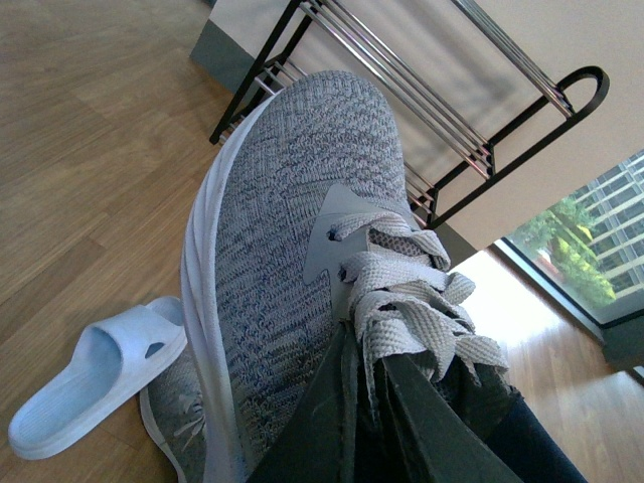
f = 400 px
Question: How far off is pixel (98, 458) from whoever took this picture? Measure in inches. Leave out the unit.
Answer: 18.4

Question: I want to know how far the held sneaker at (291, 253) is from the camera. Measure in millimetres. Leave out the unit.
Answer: 121

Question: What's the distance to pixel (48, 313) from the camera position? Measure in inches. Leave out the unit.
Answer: 20.8

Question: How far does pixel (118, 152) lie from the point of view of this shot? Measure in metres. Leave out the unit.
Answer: 0.740

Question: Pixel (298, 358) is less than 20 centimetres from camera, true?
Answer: yes

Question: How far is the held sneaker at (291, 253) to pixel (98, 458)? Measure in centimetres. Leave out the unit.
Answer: 49.4

